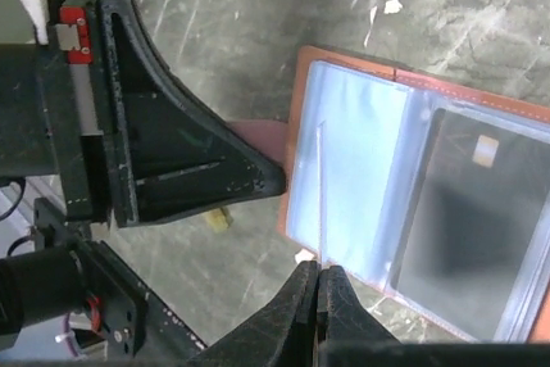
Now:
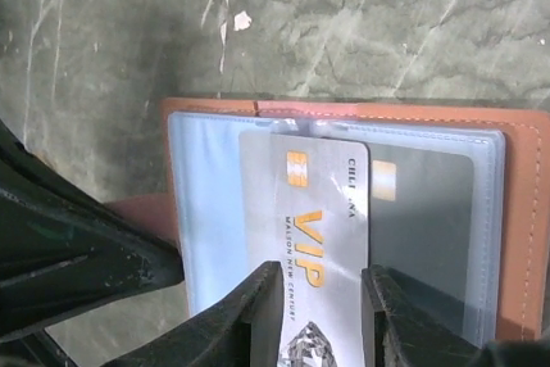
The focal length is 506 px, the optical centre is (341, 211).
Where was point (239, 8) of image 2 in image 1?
out of view
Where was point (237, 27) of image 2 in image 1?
[387, 11]
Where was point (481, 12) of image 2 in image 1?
out of view
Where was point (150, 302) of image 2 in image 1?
[254, 238]
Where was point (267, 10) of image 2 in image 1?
[418, 0]
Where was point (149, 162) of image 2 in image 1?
[276, 116]
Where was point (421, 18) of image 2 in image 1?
out of view
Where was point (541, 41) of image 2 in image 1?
out of view
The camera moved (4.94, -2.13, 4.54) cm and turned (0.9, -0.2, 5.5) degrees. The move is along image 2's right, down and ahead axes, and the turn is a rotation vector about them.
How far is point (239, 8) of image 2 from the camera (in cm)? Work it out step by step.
Match in image 1: out of view, so can't triangulate
Depth by eye: about 17.5 cm
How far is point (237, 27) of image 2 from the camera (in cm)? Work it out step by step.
Match in image 1: (387, 11)
Lens distortion: small
Without the rotation = (387, 11) rotated by (-0.9, 0.2, -5.5) degrees = (370, 17)
Disparity in x = 370 - 237 = 133 px
Pixels from centre = 370 - 341 = 29 px
Depth = (focal length * move right - pixels from centre * move ahead) / disparity = (506 * 4.94 - 29 * 4.54) / 133 = (2499.64 - 131.66) / 133 = 2367.98 / 133 = 17.8 cm
